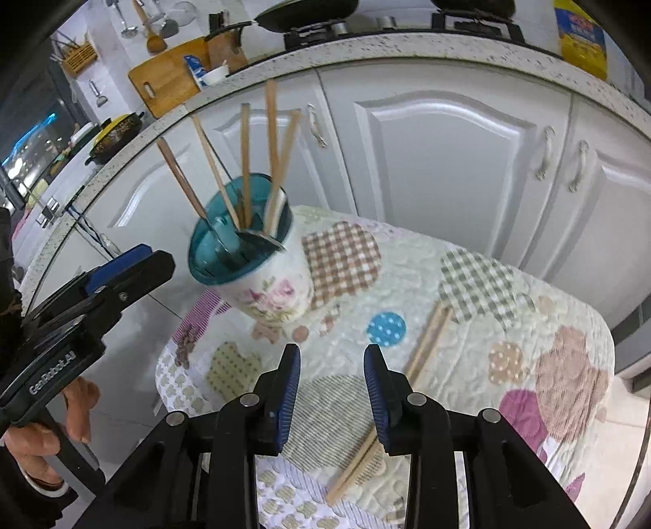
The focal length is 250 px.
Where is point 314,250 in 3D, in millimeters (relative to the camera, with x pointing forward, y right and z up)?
(348, -19, 54)

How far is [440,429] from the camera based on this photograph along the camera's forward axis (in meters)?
0.06

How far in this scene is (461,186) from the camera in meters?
0.41

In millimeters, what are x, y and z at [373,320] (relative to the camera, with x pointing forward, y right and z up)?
(267, 49, -35)

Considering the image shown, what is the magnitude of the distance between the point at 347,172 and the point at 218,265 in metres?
0.40

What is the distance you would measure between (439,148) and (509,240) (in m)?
0.26

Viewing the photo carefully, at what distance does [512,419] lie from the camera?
16.7 cm

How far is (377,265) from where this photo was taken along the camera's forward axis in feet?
1.00

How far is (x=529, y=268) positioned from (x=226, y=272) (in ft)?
2.05

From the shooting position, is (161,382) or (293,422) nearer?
(293,422)

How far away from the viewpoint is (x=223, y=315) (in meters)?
0.33

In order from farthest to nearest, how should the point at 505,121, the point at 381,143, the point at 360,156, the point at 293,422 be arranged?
1. the point at 360,156
2. the point at 381,143
3. the point at 505,121
4. the point at 293,422

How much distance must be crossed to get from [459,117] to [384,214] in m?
0.32

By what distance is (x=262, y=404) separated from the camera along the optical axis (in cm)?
7.7

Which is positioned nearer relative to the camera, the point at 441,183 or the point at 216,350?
the point at 216,350

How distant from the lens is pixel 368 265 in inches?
12.07

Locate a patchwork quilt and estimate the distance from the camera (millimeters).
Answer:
(509, 326), 216 millimeters

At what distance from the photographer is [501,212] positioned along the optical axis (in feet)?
1.30
